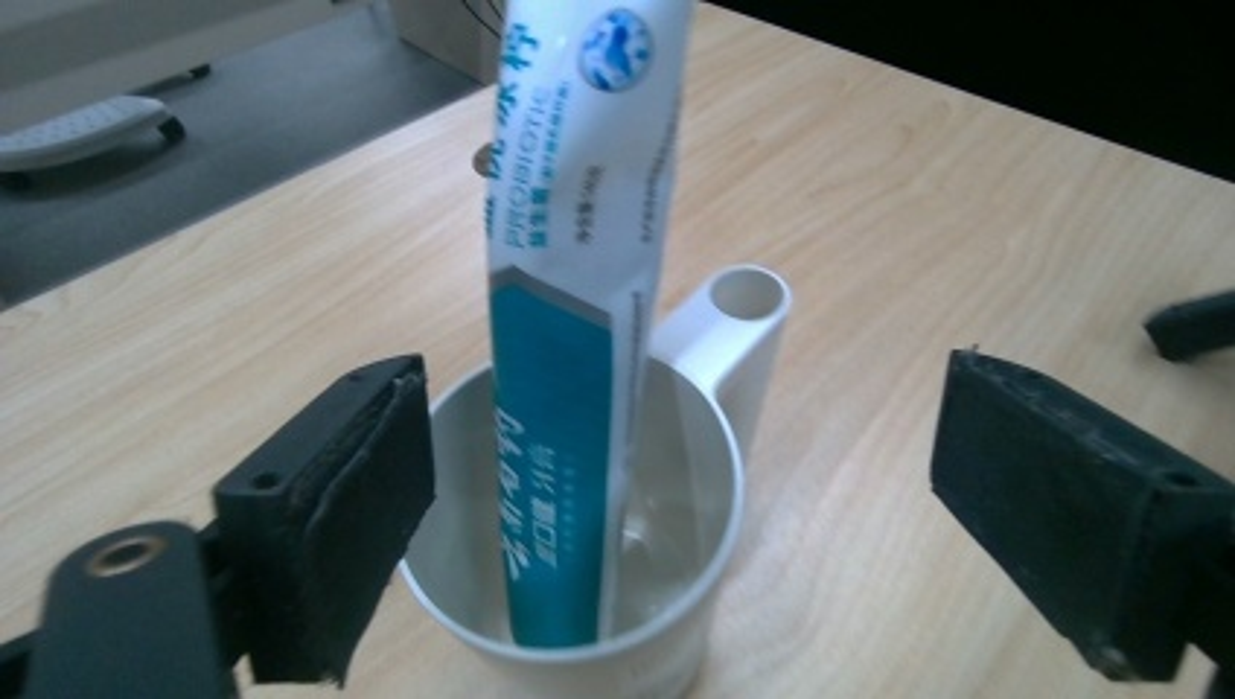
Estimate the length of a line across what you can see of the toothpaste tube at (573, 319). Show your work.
Real size ≈ 3.3 cm
Endpoints: (490, 310), (646, 327)
Size in pixels = √((646 - 490)² + (327 - 310)²) = 157 px
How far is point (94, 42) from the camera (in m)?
1.001
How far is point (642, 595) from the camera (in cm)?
20.8
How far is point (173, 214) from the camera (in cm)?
134.8
